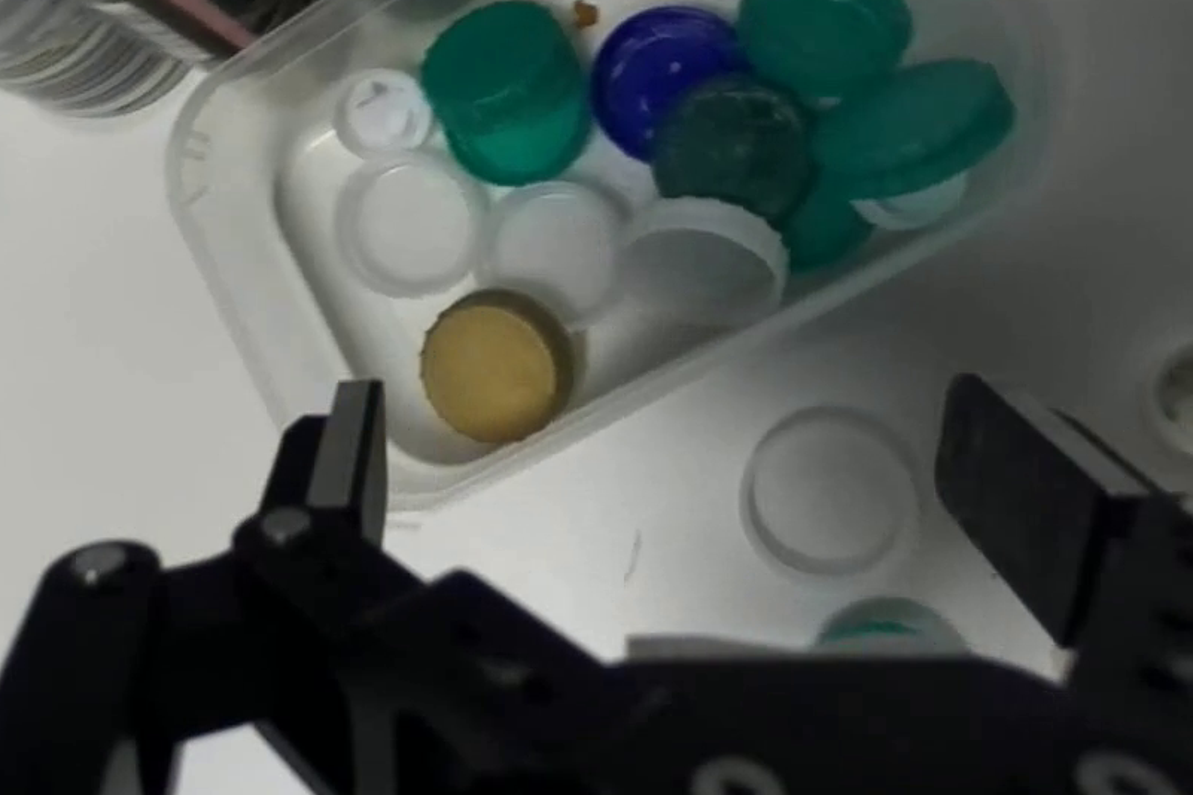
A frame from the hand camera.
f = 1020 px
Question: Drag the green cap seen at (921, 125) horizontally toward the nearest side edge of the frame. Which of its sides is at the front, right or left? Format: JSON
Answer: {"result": "right"}

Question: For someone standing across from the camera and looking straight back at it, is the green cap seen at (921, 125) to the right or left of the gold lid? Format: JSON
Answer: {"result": "left"}

